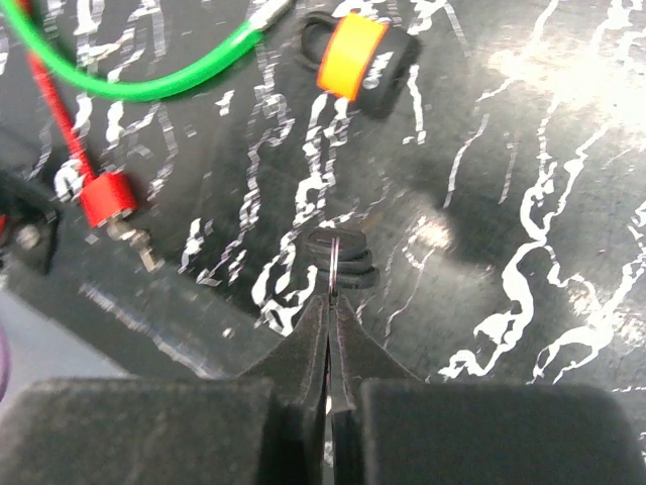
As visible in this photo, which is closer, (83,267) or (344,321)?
(344,321)

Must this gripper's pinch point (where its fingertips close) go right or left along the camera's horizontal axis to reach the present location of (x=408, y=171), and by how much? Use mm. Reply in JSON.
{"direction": "right", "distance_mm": 47}

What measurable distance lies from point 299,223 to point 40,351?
32.5 centimetres

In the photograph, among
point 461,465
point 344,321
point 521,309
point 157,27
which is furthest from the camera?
point 157,27

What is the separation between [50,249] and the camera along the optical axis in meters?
0.40

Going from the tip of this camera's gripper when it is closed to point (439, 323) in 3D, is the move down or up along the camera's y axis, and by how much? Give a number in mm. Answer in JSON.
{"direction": "down", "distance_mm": 29}

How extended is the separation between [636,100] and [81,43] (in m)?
0.37

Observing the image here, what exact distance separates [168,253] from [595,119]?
0.965 feet

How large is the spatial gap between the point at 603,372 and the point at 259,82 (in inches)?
10.38

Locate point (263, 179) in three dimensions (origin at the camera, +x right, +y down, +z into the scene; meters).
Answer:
(-0.039, -0.042, 0.294)

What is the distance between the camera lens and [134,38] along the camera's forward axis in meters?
0.32

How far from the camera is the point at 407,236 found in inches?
10.30

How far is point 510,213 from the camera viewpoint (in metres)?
0.23

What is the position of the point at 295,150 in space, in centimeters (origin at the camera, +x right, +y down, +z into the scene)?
(-1.7, -5.9, 28.0)

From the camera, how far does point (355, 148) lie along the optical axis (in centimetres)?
26.4

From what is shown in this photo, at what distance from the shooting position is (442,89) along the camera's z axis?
0.778 feet

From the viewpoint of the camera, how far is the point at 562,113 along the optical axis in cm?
21.6

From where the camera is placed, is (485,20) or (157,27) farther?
(157,27)

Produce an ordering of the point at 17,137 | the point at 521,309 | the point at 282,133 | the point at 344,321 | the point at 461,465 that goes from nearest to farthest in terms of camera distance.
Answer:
the point at 461,465, the point at 344,321, the point at 521,309, the point at 282,133, the point at 17,137

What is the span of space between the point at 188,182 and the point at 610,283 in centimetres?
27.4

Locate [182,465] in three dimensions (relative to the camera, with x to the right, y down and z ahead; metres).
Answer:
(-0.010, 0.015, 0.030)

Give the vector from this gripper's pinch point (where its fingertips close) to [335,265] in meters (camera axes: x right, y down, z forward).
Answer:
(0.002, -0.013, 0.001)

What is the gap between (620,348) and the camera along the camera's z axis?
8.88 inches

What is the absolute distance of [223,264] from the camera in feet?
1.06

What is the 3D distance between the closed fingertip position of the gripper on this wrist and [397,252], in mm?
126

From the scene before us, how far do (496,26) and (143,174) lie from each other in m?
0.26

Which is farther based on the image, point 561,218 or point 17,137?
point 17,137
